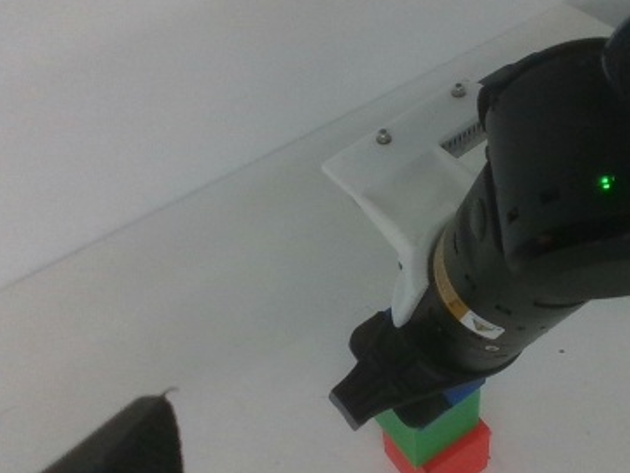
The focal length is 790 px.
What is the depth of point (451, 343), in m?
0.31
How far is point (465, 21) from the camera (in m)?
0.83
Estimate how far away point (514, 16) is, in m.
0.88
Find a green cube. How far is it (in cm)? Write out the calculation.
Position in the image: (420, 444)
Edges: (393, 441), (476, 422)
Size in pixels = √((476 - 393)² + (441 - 422)²) = 85 px
True size ≈ 5.2 cm
Depth = focal length · true size / size in pixels = 790 · 5.2 / 85 = 48.3 cm
